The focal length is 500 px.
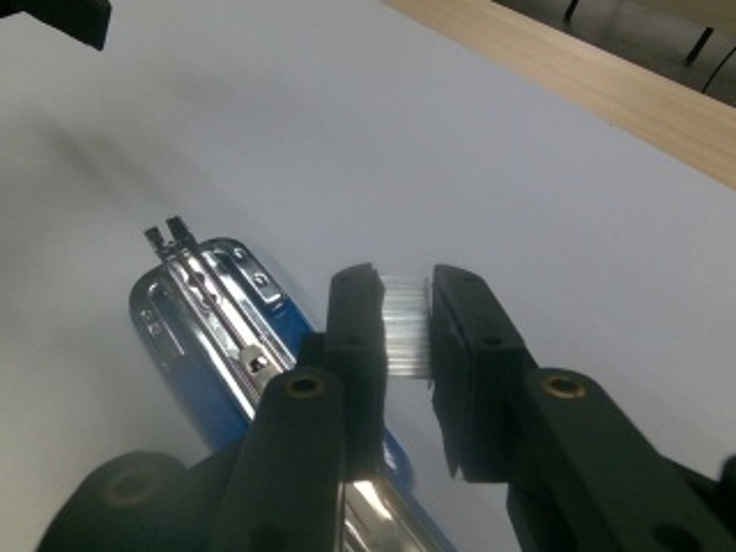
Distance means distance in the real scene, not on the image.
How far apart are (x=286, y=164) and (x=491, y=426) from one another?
222 mm

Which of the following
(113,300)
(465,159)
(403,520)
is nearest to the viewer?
(403,520)

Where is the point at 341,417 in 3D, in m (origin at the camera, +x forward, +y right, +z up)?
(0.064, -0.003, -0.018)

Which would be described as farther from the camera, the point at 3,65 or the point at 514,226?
the point at 3,65

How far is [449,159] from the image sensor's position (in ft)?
0.883

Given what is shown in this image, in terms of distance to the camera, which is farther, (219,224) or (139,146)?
(139,146)

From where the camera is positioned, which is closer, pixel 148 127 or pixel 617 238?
pixel 617 238

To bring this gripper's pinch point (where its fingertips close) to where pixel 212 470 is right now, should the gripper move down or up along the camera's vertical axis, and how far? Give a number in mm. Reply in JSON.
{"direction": "down", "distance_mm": 19}

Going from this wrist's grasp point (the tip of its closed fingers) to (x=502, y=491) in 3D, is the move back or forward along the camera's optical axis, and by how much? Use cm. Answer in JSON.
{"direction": "forward", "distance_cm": 5.6}

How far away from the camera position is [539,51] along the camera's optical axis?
0.371 meters

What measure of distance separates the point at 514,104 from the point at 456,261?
0.125m

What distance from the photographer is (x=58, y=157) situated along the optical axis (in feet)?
0.920

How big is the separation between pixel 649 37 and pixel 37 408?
1994 millimetres

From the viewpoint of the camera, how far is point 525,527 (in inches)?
2.66

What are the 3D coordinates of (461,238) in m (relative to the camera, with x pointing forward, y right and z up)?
(0.237, 0.044, 0.018)

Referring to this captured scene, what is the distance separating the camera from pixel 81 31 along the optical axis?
223 millimetres

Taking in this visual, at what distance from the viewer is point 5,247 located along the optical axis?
240 millimetres

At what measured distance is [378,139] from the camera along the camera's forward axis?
0.925ft

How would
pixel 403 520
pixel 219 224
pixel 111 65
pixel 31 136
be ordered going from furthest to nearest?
pixel 111 65 > pixel 31 136 > pixel 219 224 > pixel 403 520

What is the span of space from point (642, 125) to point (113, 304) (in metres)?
0.321

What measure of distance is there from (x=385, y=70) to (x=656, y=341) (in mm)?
227

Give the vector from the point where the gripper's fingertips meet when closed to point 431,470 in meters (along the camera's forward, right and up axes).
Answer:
(0.061, 0.015, -0.061)

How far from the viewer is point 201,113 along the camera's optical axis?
11.89 inches

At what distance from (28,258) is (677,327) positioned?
0.291 m

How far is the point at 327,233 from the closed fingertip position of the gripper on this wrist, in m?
0.133

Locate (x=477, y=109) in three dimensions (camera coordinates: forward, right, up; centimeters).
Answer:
(29.6, 6.4, 9.8)

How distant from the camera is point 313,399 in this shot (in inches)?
2.65
